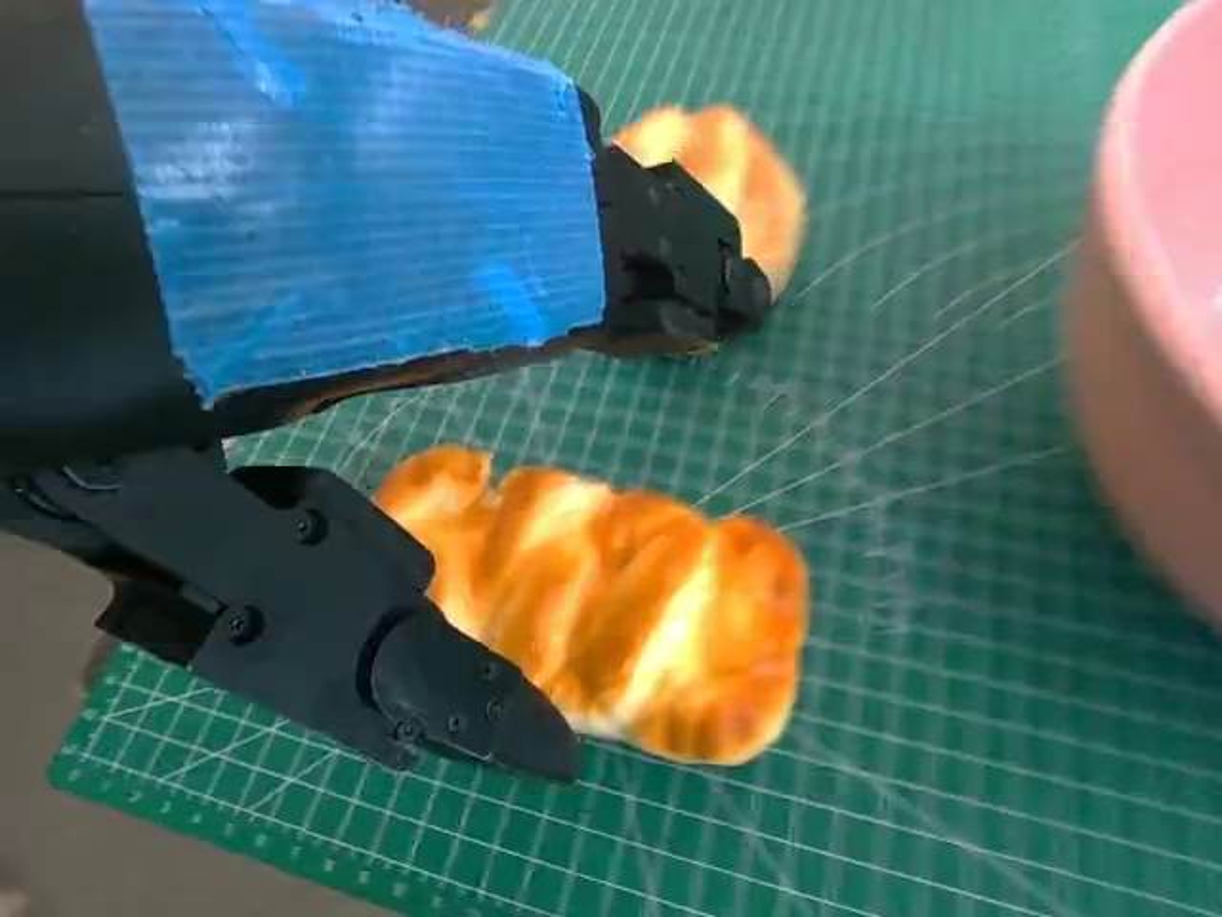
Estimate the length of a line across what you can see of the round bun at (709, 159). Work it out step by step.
True size ≈ 6.2 cm
Opposite edges: (657, 108), (800, 246)
Size in the image = √((800 − 657)² + (246 − 108)²) = 199 px
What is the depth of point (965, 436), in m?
0.222
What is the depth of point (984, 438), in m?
0.221
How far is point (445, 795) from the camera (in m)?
0.185
